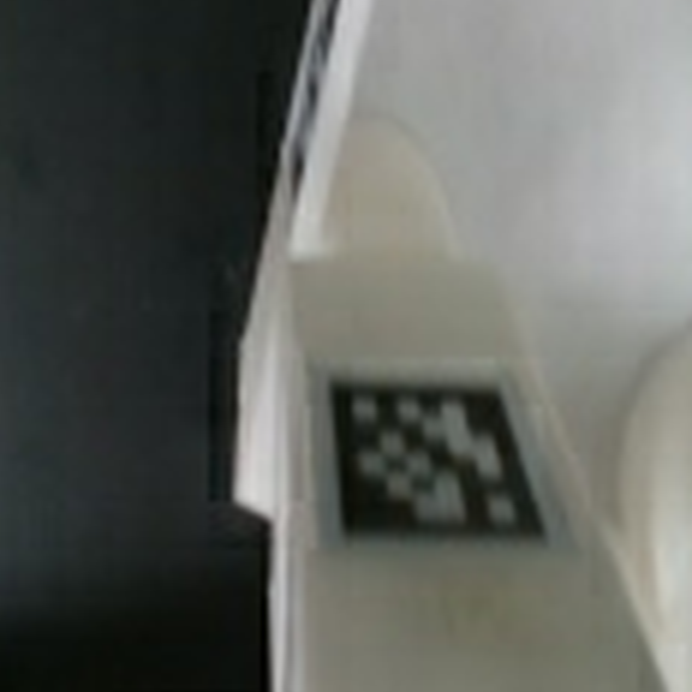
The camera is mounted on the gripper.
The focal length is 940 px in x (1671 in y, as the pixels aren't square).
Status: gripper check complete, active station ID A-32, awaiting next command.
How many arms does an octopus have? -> An octopus has eight arms.
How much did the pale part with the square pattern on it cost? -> Can't tell from a photo
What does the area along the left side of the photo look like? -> Plain and very dark
Is the distance from the camera to the tag at <426, 456> greater than the distance to the spot at pixel <569, 289>? Write 1 for yes and 0 for no. -> 0
Let me know the depth of the spot at pixel <390, 486>. (in centimetres) -> ~9.4 cm
How far is the spot at pixel <319, 170> from me, looking through this camera? (in centimetres) -> ~12.9 cm
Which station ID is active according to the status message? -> Station A-32
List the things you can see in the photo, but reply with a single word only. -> Marker
